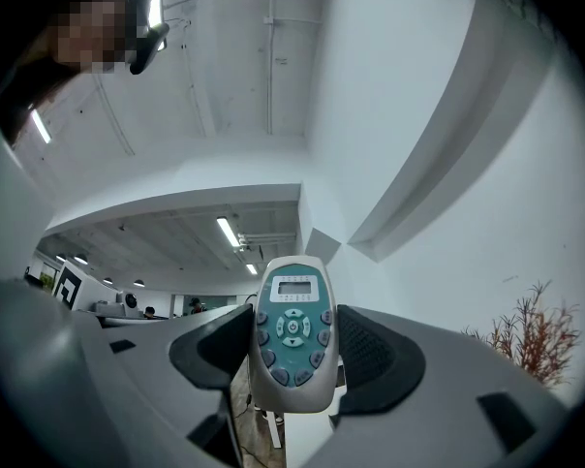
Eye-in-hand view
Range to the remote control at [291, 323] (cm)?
The remote control at [291, 323] sits about 7.8cm away.
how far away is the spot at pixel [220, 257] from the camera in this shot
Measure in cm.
The camera is 470.5cm from the spot at pixel [220, 257].
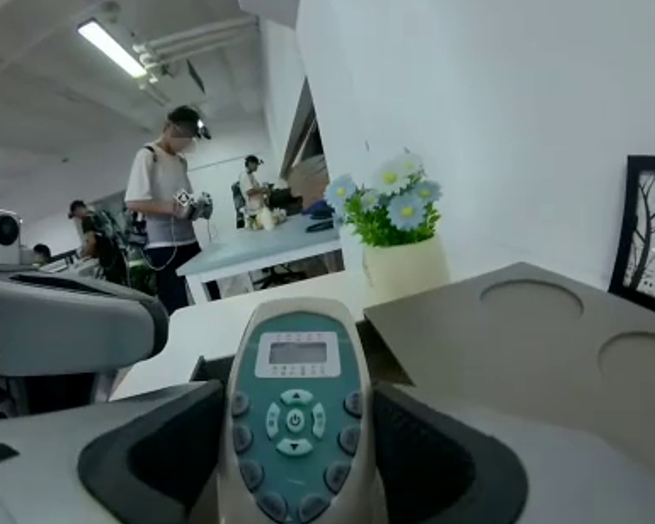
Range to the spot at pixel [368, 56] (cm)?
The spot at pixel [368, 56] sits about 39.3cm away.
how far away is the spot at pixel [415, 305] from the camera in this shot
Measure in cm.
The camera is 21.2cm from the spot at pixel [415, 305].
